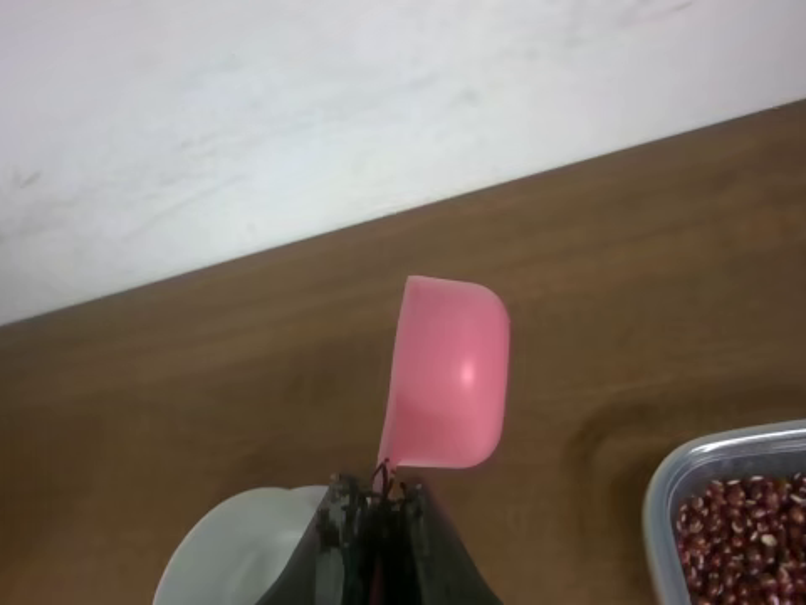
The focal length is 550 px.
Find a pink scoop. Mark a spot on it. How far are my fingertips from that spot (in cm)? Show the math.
Where the fingertips would meet: at (390, 502), depth ≈ 9.5 cm
Pink scoop: at (450, 352), depth ≈ 10.1 cm
Ahead = object depth − fingertip depth = 10.1 − 9.5 = 0.6 cm
Right of the fingertips ≈ 1.1 cm
Down from the fingertips ≈ -2.5 cm
Straight-line distance = √(ahead² + right² + down²) = √(0.6² + 1.1² + (-2.5)²) = 2.8 cm
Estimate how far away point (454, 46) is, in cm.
43.7
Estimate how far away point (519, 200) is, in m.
0.51
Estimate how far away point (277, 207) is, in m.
0.58
